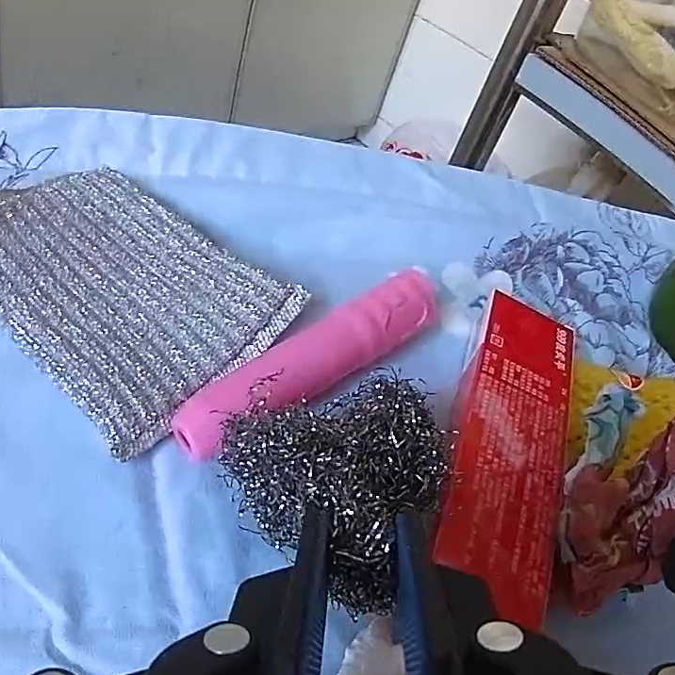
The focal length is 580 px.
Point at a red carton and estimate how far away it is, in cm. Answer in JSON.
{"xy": [511, 443], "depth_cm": 18.7}
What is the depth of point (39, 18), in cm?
53.5
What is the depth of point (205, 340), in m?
0.193
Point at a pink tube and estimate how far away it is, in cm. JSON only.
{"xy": [310, 358], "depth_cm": 19.0}
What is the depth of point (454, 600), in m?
0.092
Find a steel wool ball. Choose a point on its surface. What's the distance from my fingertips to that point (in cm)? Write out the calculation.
Where the fingertips would meet: pixel (362, 533), depth: about 13.1 cm
Steel wool ball: pixel (341, 461), depth: about 15.4 cm
Ahead = object depth - fingertip depth = 15.4 - 13.1 = 2.3 cm
Right of the fingertips: about -0.5 cm
Down from the fingertips: about -1.4 cm
Total distance = sqrt(ahead^2 + right^2 + down^2) = sqrt(2.3^2 + (-0.5)^2 + (-1.4)^2) = 2.7 cm
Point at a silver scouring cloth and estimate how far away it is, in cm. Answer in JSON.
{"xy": [113, 291], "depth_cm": 19.3}
